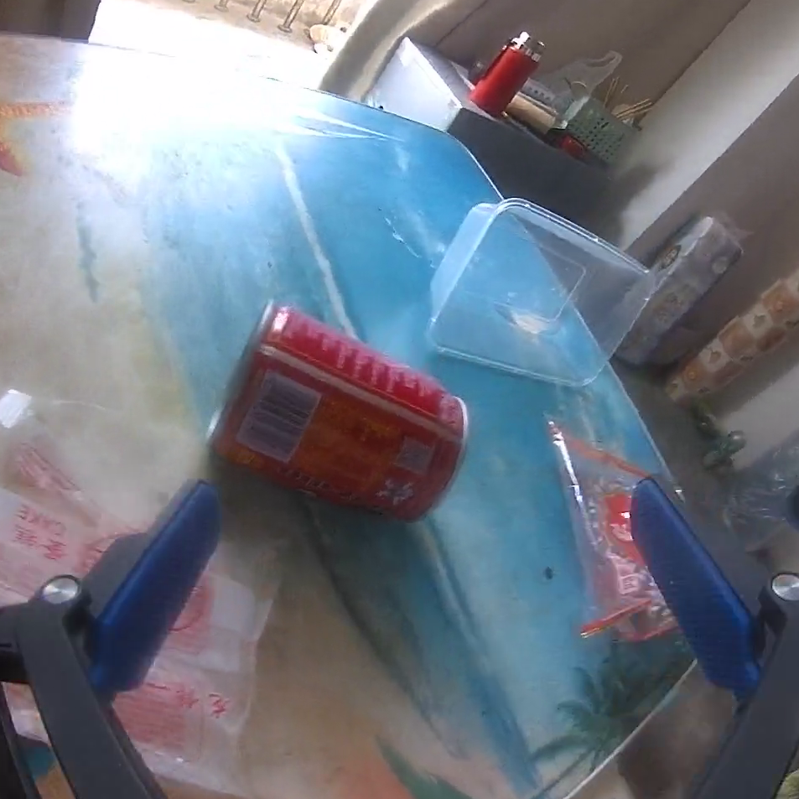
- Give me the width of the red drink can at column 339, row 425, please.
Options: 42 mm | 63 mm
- 63 mm
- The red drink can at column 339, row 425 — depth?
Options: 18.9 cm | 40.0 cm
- 18.9 cm
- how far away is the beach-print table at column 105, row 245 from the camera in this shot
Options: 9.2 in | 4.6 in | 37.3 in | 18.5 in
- 9.2 in
